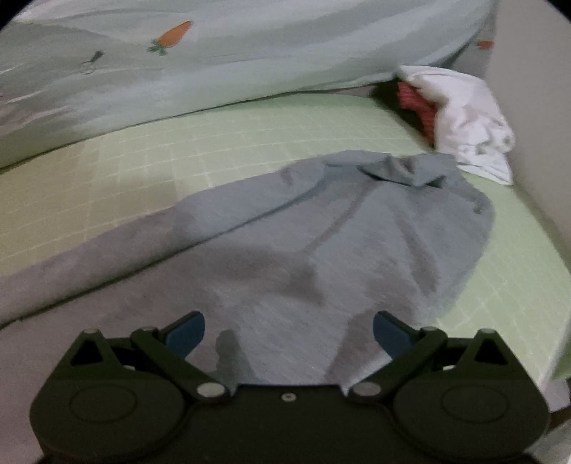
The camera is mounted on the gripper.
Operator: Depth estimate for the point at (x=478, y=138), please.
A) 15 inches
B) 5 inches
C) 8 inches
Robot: A) 15 inches
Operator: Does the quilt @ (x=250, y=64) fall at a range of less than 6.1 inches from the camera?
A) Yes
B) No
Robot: B) No
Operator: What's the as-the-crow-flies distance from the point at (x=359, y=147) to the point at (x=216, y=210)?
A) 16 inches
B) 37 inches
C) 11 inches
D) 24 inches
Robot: C) 11 inches
